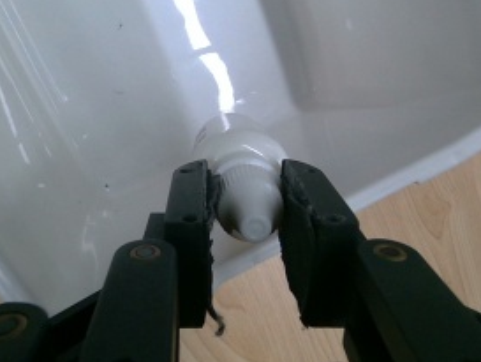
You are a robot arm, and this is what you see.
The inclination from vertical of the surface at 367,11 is 4 deg.
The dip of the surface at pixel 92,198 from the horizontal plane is 4 deg.
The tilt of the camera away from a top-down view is 20 deg.
